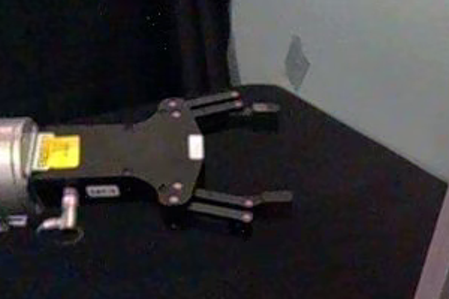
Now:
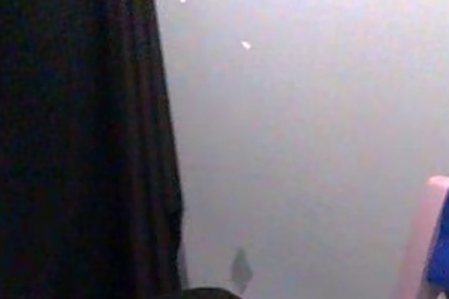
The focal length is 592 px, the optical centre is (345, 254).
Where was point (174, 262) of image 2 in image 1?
[223, 56]
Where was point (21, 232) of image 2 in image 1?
[55, 16]
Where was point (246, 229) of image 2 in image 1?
[301, 11]
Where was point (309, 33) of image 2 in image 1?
out of view
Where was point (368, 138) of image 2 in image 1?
out of view
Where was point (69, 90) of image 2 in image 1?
out of view
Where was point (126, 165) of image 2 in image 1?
out of view
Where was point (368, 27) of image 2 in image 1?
out of view
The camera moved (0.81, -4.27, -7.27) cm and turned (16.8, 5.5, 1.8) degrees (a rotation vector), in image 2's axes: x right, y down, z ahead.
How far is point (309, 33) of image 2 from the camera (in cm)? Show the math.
Match in image 1: out of view, so can't triangulate
Depth by eye ≈ 66.3 cm
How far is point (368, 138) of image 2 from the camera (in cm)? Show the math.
Match in image 1: out of view, so can't triangulate
Depth by eye ≈ 62.3 cm
